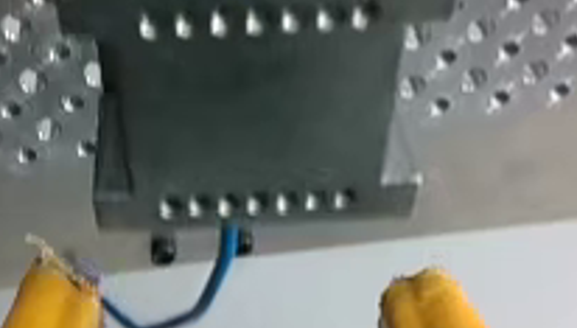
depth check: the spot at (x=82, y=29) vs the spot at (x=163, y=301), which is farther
spot at (x=163, y=301)

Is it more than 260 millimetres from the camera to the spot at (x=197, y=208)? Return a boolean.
False

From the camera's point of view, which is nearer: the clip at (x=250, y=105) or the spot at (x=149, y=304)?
clip at (x=250, y=105)

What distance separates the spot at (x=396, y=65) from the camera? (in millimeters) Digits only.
102

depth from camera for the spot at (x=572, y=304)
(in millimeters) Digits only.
399

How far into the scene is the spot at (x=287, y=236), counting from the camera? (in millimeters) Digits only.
322

